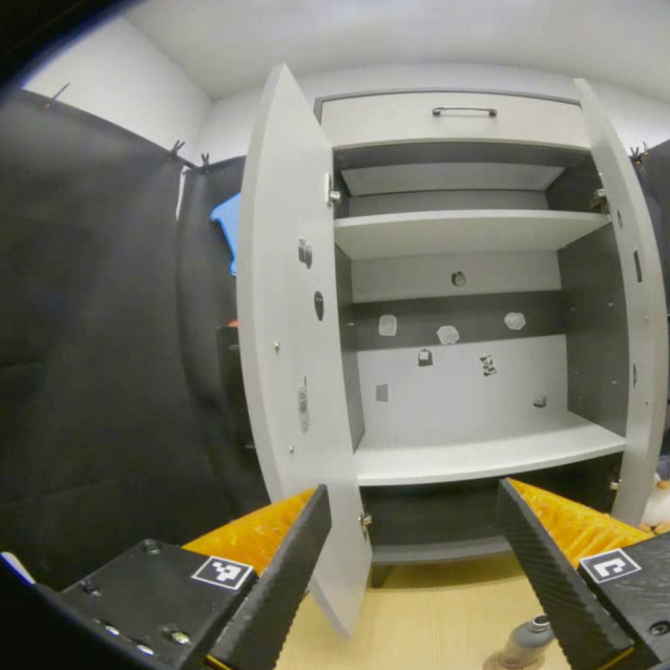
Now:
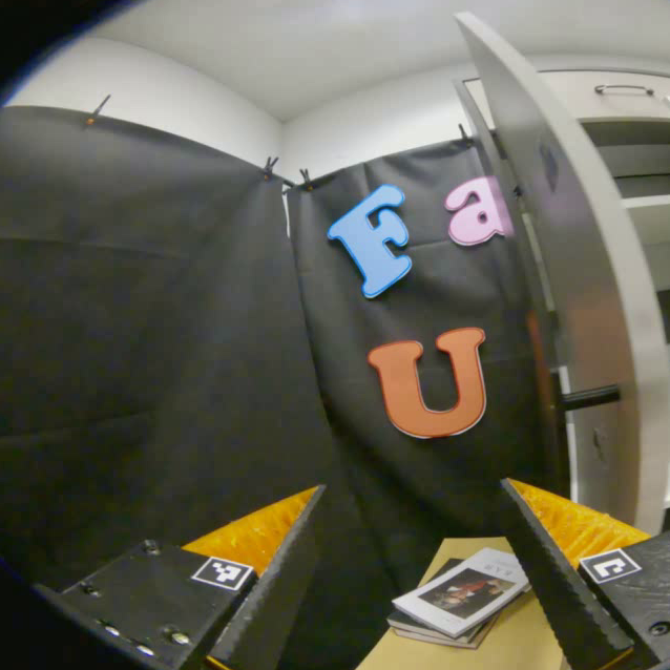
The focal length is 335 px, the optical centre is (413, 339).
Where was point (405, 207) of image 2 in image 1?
hidden
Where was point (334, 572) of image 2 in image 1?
[191, 524]
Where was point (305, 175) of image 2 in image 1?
[204, 160]
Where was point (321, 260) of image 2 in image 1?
[200, 238]
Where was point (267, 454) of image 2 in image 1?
[134, 406]
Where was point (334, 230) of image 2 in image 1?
[217, 212]
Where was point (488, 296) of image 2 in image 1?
hidden
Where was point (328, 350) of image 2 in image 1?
[194, 320]
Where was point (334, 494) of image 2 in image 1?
[190, 450]
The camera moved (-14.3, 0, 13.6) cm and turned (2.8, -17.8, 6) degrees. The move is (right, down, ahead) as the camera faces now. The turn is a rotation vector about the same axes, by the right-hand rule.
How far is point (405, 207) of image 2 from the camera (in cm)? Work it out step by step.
In image 1: hidden, so can't triangulate
Depth ≈ 92.0 cm
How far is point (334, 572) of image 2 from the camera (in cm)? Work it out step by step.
In image 1: (191, 524)
Lens distortion: too large to triangulate
Depth ≈ 69.9 cm
